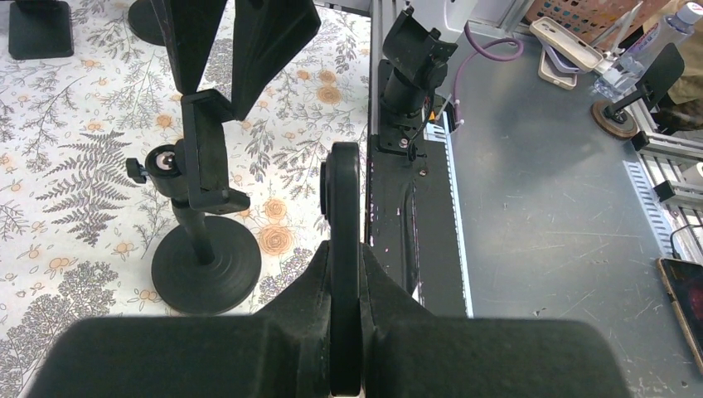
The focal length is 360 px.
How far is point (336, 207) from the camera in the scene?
0.093 m

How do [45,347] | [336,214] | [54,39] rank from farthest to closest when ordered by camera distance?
[54,39] → [45,347] → [336,214]

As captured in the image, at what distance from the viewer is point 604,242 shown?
1.742ft

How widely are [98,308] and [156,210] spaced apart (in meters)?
0.117

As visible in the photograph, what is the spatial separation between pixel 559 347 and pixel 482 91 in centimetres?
68.6

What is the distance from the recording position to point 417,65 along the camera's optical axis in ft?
1.488

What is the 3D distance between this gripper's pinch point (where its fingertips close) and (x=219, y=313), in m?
0.275

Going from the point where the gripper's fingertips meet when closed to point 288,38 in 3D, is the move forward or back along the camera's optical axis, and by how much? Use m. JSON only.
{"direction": "forward", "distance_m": 0.070}

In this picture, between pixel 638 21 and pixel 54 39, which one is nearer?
pixel 54 39

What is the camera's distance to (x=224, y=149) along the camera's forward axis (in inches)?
9.39

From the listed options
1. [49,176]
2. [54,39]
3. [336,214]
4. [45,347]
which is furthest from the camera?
[54,39]

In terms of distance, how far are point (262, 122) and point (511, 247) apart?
39.2 cm

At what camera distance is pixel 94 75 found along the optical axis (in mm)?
489

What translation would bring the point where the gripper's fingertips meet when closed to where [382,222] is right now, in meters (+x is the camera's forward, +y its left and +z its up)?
(0.318, -0.040, -0.007)

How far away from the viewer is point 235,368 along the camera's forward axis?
0.031 metres

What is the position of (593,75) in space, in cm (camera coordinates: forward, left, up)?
(75.5, -51.5, 27.3)

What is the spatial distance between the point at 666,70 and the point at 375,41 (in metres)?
0.481

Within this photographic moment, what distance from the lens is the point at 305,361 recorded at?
0.051m

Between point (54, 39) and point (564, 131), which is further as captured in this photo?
point (564, 131)

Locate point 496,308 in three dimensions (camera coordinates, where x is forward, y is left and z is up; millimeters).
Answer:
(439, -177, -130)

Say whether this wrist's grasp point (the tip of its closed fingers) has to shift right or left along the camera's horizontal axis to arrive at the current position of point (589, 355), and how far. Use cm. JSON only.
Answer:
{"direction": "right", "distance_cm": 2.4}

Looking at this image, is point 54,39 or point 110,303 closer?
point 110,303

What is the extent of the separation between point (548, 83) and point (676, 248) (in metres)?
0.364

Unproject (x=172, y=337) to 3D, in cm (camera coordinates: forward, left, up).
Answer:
(3.3, 1.7, -1.3)

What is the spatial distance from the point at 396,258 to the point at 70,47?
0.539 meters

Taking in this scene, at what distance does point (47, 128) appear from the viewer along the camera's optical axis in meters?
0.435

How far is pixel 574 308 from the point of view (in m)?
0.463
